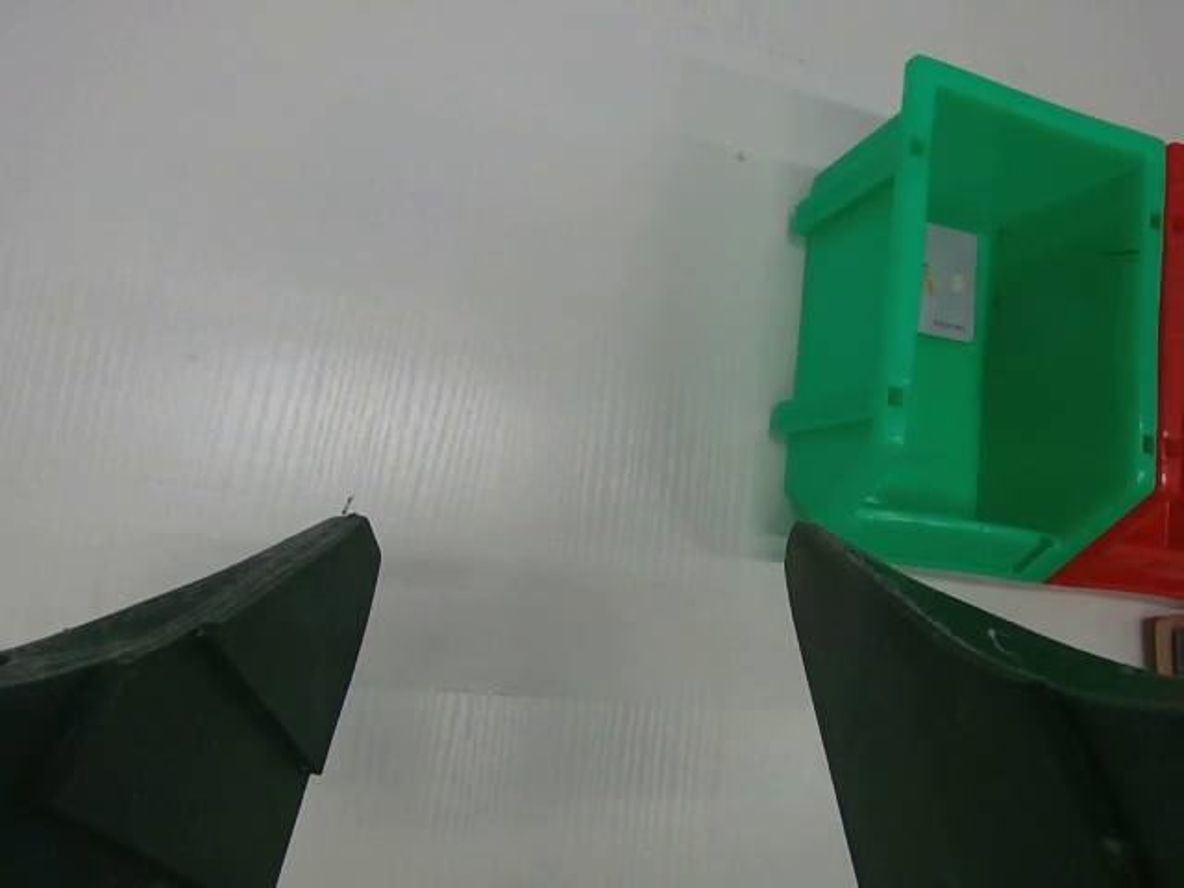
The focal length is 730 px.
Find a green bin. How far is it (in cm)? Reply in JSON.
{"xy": [968, 424], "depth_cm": 33.9}
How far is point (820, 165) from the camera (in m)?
0.332
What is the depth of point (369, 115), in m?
0.280
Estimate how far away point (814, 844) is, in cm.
30.3
